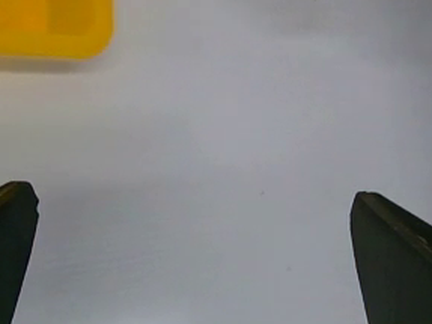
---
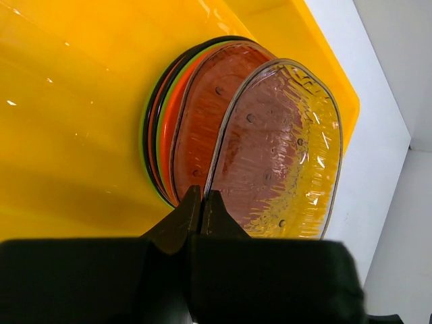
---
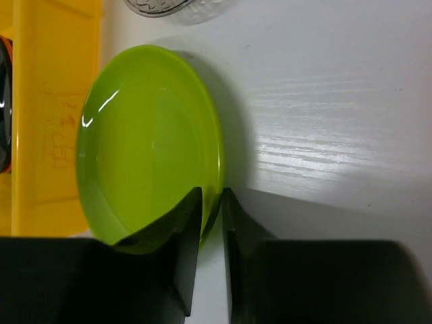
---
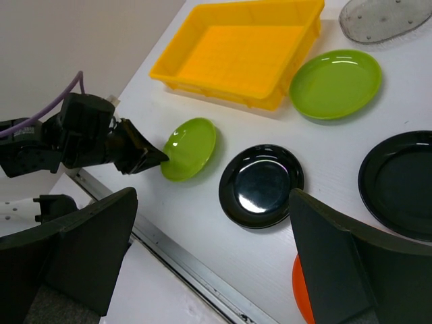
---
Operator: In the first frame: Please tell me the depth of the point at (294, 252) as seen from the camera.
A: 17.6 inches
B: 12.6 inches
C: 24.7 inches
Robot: A
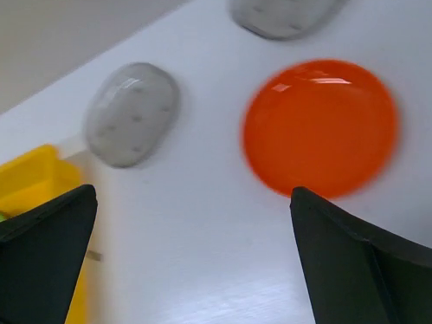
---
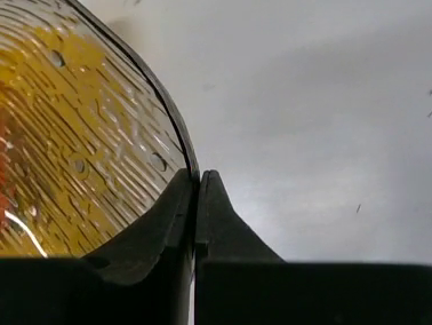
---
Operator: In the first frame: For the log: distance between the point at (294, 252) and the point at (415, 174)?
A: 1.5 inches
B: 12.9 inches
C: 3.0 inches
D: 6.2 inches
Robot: D
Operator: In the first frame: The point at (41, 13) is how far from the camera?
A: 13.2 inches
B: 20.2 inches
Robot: A
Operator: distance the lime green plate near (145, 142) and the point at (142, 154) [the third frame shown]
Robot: 0.4 inches
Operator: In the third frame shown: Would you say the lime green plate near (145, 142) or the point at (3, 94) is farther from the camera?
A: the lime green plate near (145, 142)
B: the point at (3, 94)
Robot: B
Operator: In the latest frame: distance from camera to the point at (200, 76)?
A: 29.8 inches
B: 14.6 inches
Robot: B
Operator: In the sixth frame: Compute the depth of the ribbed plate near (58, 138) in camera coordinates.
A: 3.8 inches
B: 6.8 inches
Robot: B
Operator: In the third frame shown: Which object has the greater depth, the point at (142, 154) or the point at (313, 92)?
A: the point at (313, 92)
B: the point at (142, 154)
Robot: B
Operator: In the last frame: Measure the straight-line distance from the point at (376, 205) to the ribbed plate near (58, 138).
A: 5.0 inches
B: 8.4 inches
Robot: B
